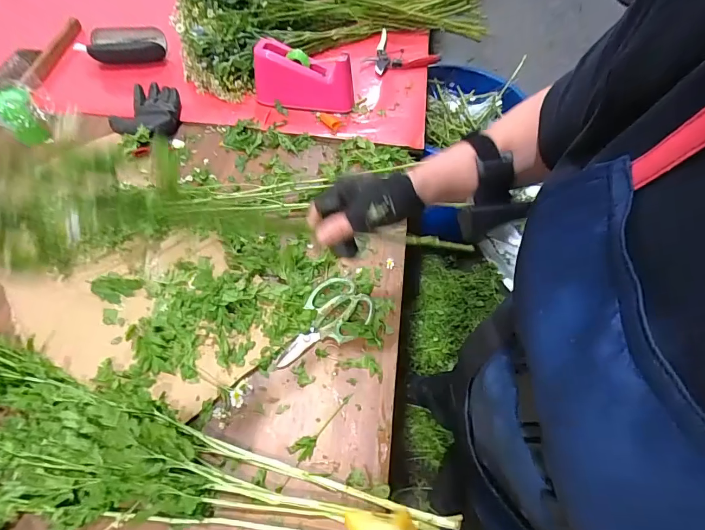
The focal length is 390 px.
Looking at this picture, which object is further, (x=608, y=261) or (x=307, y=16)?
(x=307, y=16)

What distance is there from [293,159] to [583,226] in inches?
24.67

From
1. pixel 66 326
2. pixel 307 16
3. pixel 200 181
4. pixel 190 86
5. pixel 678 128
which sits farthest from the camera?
pixel 307 16

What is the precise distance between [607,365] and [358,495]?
363mm

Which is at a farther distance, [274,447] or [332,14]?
[332,14]

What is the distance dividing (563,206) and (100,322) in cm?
58.5

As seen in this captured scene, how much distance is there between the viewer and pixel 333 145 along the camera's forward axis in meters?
0.789

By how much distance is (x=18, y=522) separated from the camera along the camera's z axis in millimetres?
423

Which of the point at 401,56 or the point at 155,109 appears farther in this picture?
the point at 401,56

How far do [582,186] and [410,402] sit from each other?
1.118 meters

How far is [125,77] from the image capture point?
0.877 meters

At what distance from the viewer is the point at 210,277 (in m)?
0.588

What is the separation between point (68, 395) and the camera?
46.7 cm

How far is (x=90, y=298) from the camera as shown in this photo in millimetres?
568

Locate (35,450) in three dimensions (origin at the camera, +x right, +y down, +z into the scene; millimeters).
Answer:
(-356, 208, 438)

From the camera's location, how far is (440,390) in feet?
4.010

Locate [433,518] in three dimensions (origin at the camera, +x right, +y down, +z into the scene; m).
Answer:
(0.090, 0.283, 0.436)

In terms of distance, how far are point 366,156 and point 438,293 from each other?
2.738 feet

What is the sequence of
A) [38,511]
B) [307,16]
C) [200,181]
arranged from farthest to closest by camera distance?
[307,16] > [200,181] > [38,511]

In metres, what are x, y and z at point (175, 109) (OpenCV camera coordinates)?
(-0.357, -0.314, 0.789)

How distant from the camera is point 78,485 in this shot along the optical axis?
0.424 meters

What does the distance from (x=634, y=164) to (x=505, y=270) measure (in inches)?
55.96

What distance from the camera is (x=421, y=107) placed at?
2.870 ft
